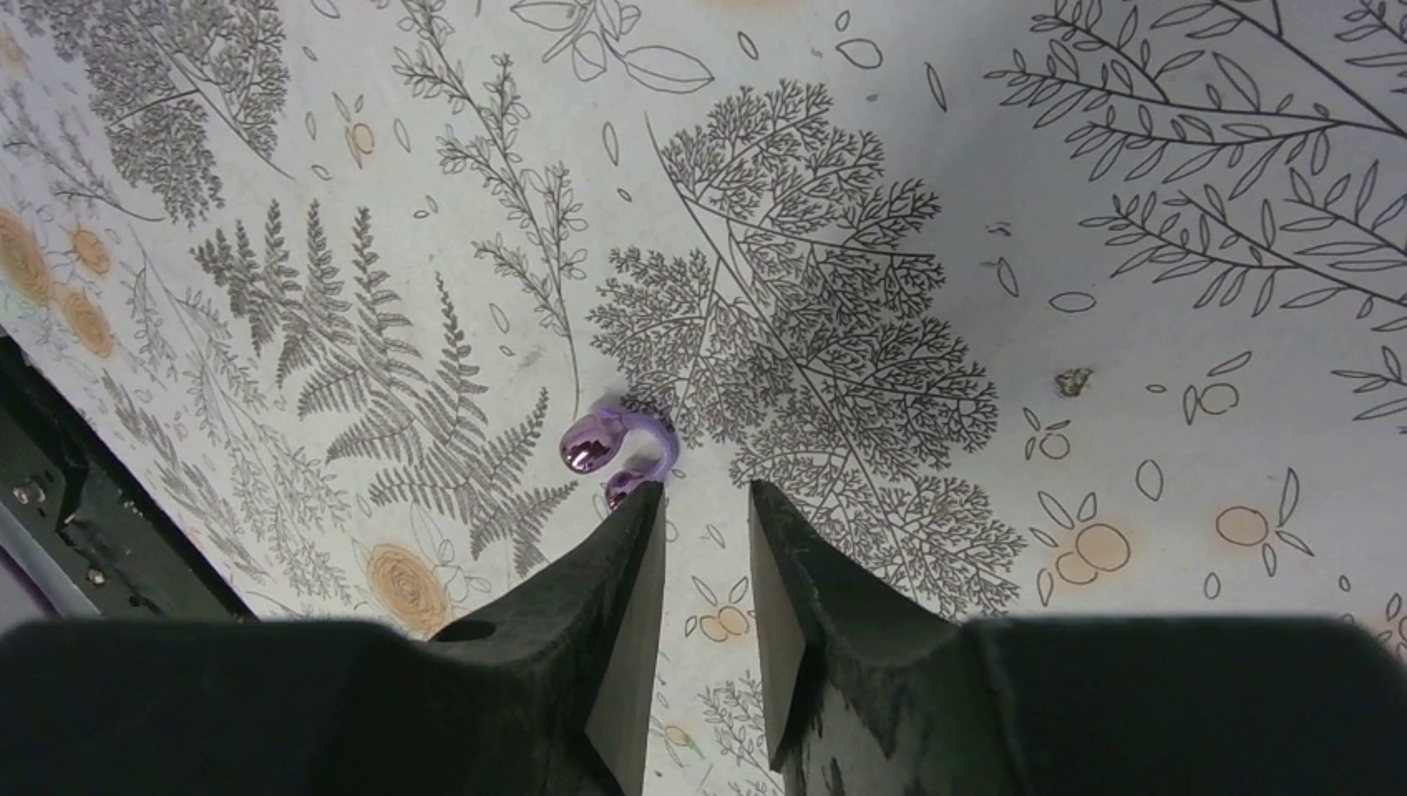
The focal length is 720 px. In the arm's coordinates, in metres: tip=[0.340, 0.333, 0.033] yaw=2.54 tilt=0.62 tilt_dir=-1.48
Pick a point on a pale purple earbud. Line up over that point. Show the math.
Pale purple earbud: at (593, 438)
Where the gripper would land: (756, 439)
Offset right in the image ≈ -0.039 m
Offset up in the image ≈ -0.001 m
Image right, in the arm's axes = (cos(yaw), sin(yaw)) = (cos(2.54), sin(2.54)) = (-0.824, 0.566)
Image up, in the arm's axes = (-sin(yaw), cos(yaw)) = (-0.566, -0.824)
Move = offset right × image right + offset up × image up = -0.039 × (-0.824, 0.566) + (-0.001) × (-0.566, -0.824) = (0.033, -0.021) m
Goal = tip + move = (0.340, 0.333) + (0.033, -0.021) = (0.373, 0.312) m
Distance to move = √(0.033² + (-0.021)²) = 0.039 m
Lined up before the move (within 0.02 m)? 0.039 ≥ 0.02, so no
